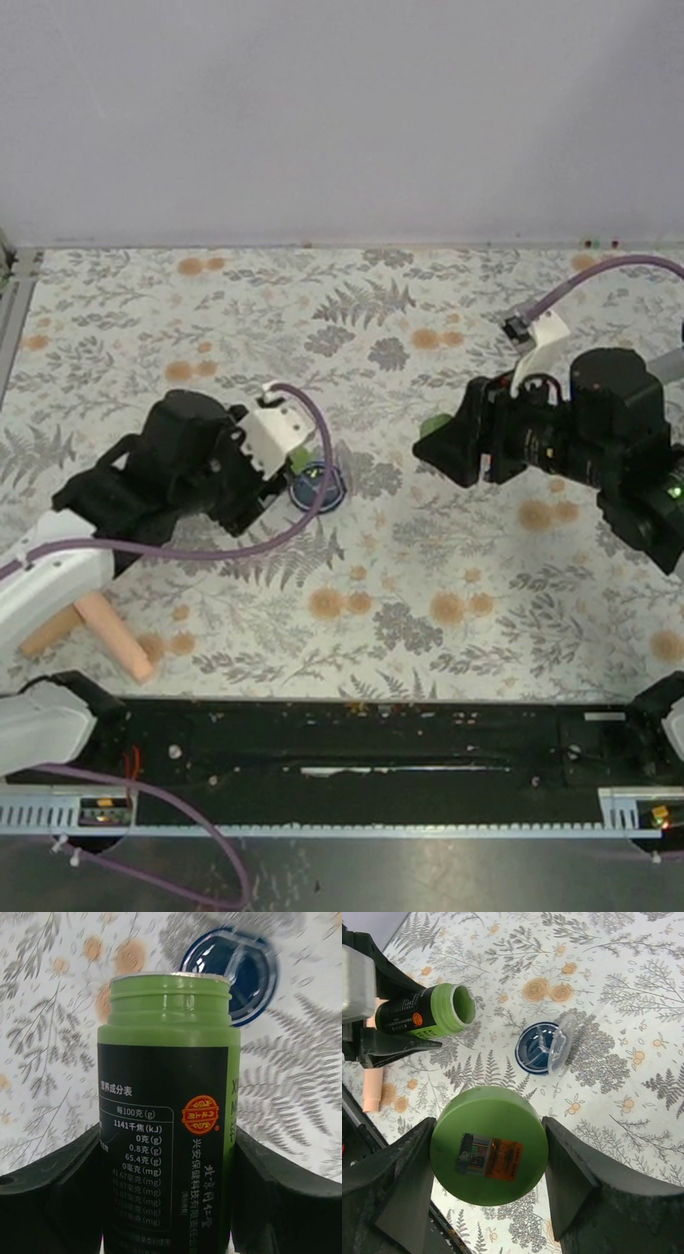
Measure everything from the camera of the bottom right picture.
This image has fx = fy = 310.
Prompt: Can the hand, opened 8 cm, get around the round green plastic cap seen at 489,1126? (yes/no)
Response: yes

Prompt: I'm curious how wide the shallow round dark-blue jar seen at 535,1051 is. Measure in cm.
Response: I'd say 7.4 cm.

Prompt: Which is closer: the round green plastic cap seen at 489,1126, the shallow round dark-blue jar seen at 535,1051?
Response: The round green plastic cap.

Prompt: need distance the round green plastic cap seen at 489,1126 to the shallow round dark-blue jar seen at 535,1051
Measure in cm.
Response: 30.8 cm or so.

